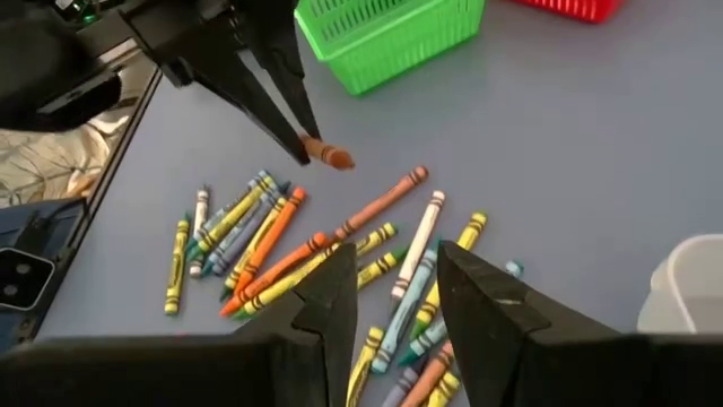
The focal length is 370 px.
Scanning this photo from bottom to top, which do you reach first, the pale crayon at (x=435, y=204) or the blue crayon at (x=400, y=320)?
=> The blue crayon.
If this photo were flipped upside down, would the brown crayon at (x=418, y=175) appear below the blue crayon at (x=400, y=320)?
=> Yes.
